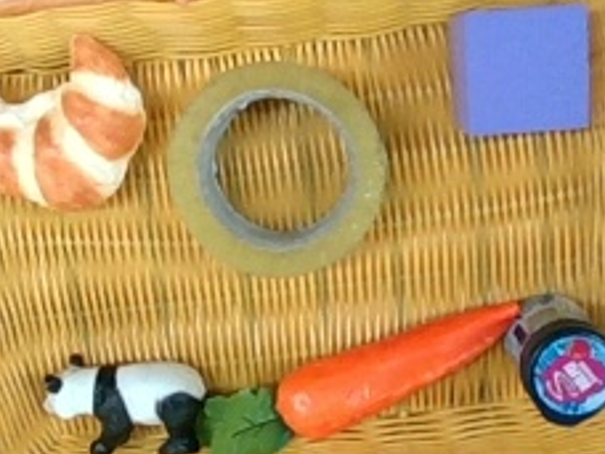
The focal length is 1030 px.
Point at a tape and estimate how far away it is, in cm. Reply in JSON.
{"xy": [240, 240], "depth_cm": 53.3}
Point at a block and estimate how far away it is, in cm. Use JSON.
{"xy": [516, 59], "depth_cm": 50.3}
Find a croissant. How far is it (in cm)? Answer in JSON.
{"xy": [57, 147], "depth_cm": 52.7}
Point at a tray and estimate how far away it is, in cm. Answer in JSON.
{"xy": [582, 213], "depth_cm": 57.2}
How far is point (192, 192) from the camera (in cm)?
52.9
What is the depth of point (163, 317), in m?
0.588
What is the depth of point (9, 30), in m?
0.529
